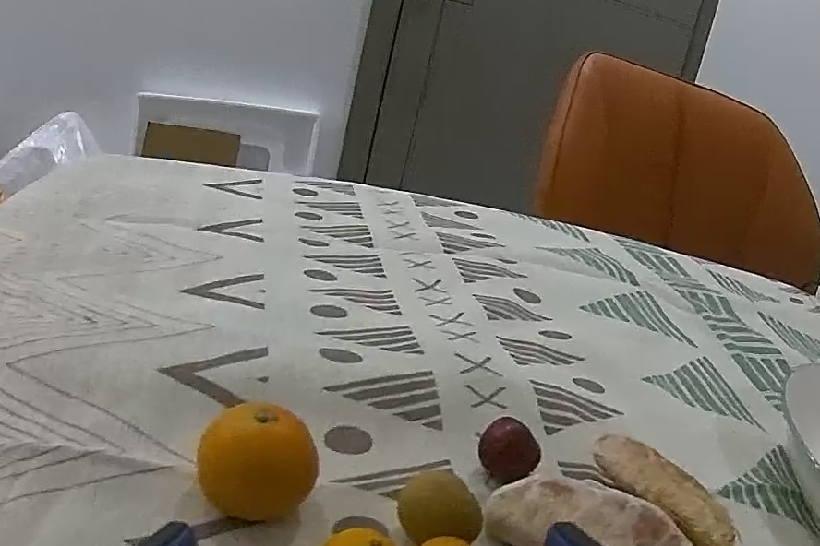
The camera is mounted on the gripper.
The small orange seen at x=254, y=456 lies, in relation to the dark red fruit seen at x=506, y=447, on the left side of it in the image.
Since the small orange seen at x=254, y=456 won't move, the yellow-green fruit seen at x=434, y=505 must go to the left in the image to meet it.
